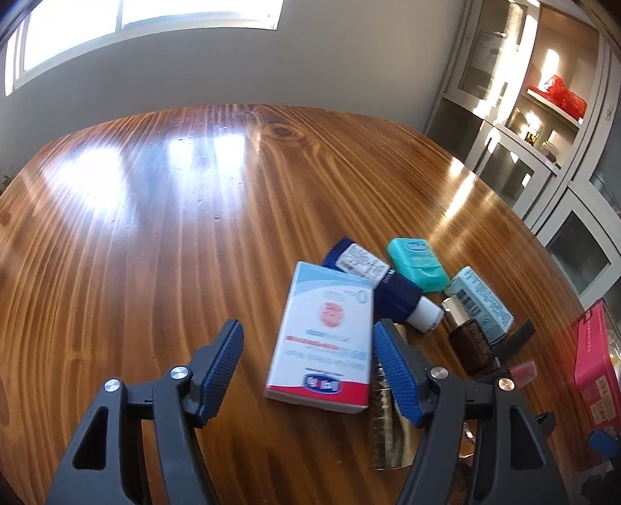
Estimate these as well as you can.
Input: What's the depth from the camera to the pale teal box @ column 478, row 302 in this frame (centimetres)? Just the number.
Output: 15.5
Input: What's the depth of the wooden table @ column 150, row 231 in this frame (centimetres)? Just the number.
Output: 16.8
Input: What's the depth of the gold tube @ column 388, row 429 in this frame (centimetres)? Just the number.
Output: 9.0
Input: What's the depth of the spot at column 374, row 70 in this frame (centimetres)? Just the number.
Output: 91.4
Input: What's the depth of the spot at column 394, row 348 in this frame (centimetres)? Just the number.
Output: 8.9
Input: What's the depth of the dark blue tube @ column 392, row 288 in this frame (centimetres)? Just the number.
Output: 14.8
